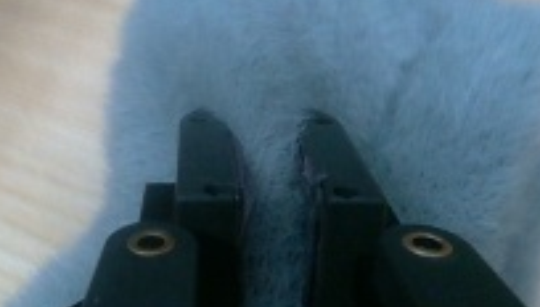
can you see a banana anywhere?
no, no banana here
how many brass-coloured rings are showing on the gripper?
two of them
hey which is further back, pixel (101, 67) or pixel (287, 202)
Pixel (101, 67).
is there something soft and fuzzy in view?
yes, there's a blue fuzzy material under the gripper.
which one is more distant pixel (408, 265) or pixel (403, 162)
Pixel (403, 162).
